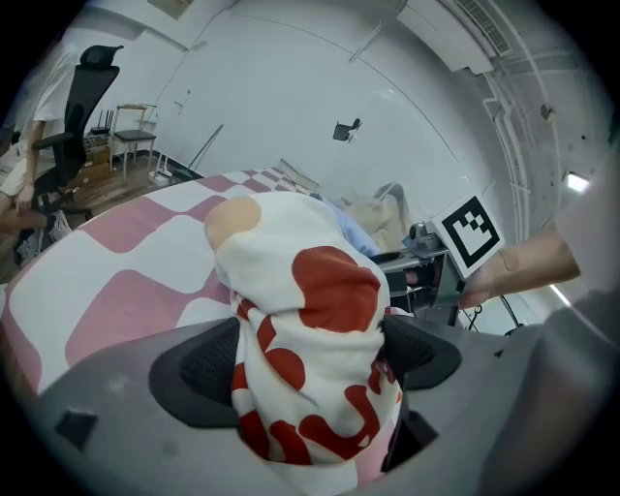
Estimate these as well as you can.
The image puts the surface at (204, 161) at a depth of 4.4 ft.
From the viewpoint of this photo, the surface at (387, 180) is 4.9 ft away.
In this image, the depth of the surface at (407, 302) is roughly 0.5 ft.
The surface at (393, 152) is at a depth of 4.4 ft.
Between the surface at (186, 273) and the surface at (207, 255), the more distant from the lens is the surface at (207, 255).
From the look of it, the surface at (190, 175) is 4.4 ft from the camera.
